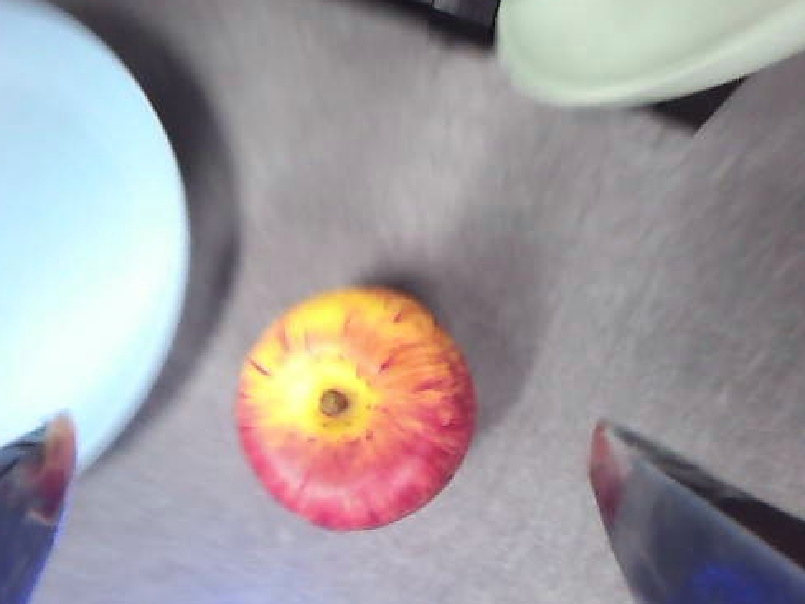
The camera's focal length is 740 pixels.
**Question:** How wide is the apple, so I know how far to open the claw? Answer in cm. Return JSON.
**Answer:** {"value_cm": 6.6}

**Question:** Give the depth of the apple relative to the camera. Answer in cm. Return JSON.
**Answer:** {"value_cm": 20.5}

